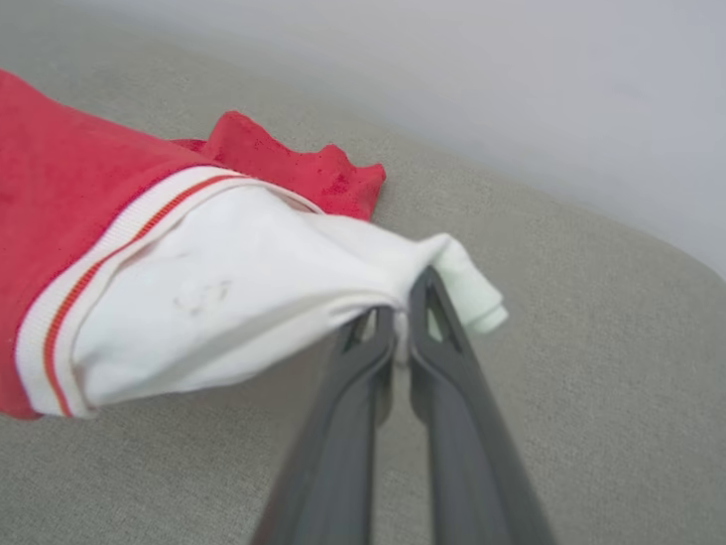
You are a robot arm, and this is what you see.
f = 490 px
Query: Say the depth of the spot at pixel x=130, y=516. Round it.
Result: around 0.30 m
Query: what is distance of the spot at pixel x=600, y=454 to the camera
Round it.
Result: around 0.35 m
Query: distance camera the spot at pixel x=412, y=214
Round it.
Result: around 0.45 m
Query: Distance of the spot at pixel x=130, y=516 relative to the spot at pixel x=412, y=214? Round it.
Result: around 0.31 m
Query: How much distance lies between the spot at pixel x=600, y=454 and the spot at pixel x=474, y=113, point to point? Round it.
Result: around 0.46 m
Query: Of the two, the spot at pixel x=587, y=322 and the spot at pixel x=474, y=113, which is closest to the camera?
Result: the spot at pixel x=587, y=322
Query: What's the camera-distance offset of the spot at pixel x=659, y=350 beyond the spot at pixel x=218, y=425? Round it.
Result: around 0.08 m
